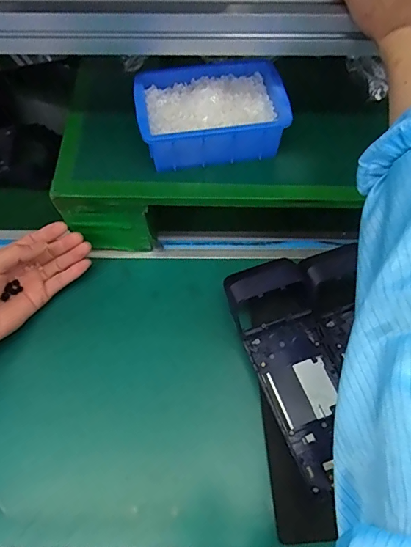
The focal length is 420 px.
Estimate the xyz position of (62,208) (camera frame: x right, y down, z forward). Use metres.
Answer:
(-0.150, -0.068, 0.440)

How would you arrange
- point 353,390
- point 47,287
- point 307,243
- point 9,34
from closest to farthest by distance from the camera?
point 353,390, point 9,34, point 47,287, point 307,243

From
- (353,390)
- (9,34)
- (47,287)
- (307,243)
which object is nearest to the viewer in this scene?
(353,390)

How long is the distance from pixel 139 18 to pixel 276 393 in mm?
377

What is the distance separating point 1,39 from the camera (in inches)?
15.68

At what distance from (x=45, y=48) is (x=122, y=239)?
0.667 feet

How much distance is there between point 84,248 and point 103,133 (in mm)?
129

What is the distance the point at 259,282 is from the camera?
1.408 feet

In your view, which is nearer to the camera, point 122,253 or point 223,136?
point 223,136

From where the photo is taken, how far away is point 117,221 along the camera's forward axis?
0.462 m

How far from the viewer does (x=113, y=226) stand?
18.48 inches

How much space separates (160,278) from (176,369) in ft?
0.355

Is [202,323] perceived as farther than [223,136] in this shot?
Yes

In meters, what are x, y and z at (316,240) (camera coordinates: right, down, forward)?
(0.137, -0.041, 0.518)

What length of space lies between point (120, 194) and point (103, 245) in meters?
0.095

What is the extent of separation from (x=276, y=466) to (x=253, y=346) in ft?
0.380

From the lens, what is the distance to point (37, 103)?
60.9cm

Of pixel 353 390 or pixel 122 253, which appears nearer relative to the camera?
pixel 353 390

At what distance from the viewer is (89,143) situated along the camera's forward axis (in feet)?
1.509

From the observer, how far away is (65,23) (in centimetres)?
38.0

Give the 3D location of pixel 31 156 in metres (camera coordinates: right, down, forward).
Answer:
(-0.221, -0.148, 0.534)

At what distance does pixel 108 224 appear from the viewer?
46.5cm

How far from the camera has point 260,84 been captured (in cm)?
43.6
